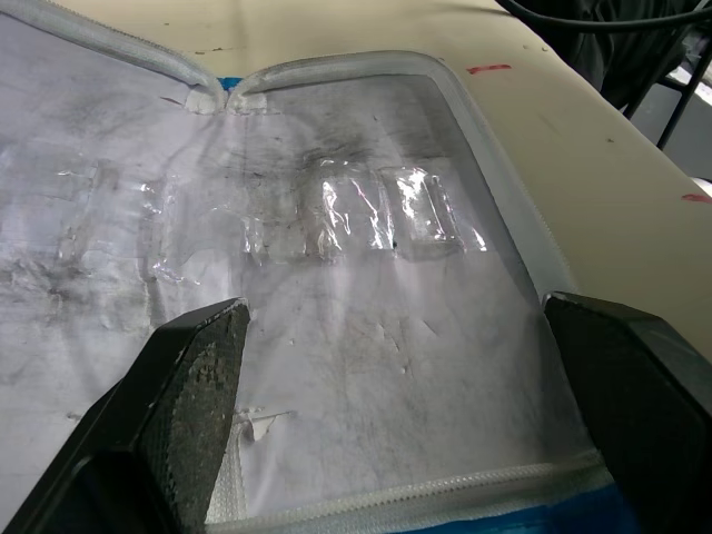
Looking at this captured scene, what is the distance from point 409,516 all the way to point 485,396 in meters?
0.030

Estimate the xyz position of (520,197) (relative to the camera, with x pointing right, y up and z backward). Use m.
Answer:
(0.040, 0.017, -0.108)

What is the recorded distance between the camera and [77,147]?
0.407 feet

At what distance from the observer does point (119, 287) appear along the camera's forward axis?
0.103 m

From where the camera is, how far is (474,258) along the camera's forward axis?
11.1 centimetres

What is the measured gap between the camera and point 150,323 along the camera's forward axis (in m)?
0.095

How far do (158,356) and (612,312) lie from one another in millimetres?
75

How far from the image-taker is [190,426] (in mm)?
68

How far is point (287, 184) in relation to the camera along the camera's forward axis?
0.438 feet

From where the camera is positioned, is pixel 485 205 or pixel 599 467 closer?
pixel 599 467

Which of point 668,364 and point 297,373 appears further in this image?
point 297,373

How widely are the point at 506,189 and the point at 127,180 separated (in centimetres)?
10.1

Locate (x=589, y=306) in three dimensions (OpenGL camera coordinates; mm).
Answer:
(43, -7, -80)

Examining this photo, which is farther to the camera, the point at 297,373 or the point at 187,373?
the point at 297,373

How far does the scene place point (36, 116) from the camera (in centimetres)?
12.9

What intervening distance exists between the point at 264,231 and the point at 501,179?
2.47 inches

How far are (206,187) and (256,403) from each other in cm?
6.3

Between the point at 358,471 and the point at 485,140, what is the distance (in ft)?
0.309

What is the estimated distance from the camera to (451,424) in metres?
0.088

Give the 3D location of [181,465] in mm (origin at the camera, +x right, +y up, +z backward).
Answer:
(-26, -30, -66)

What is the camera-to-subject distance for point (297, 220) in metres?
0.122
